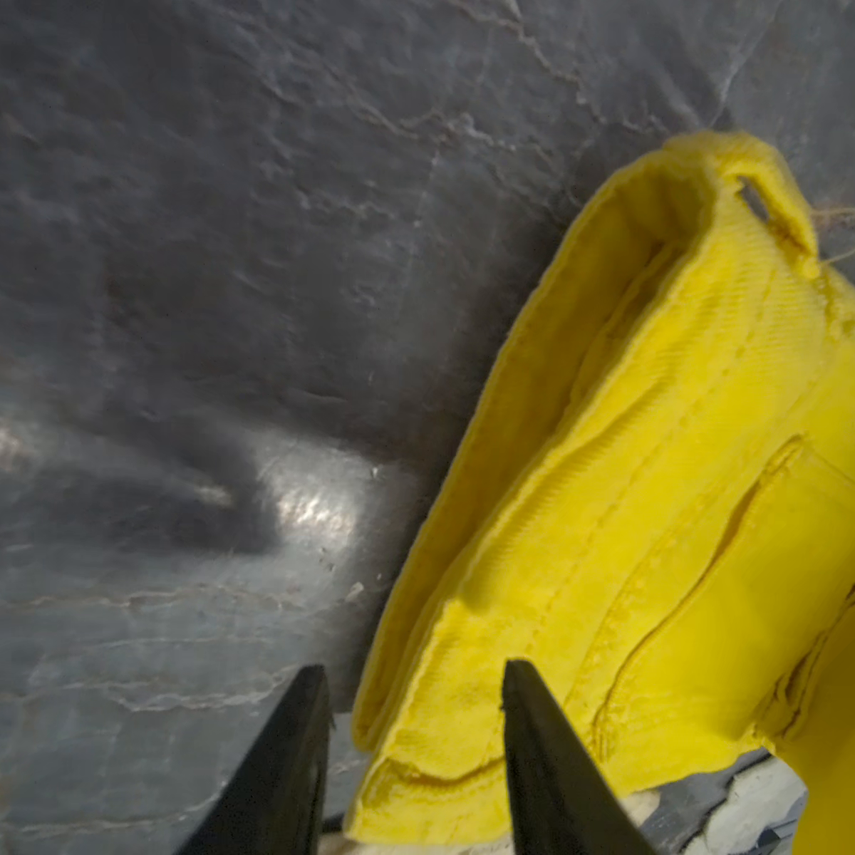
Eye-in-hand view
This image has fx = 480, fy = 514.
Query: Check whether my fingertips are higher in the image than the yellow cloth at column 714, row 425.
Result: No
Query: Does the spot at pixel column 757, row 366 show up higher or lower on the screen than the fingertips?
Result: Higher
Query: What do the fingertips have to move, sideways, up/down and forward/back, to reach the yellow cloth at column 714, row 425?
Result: Right: 7.0 centimeters, up: 3.9 centimeters, forward: 3.3 centimeters
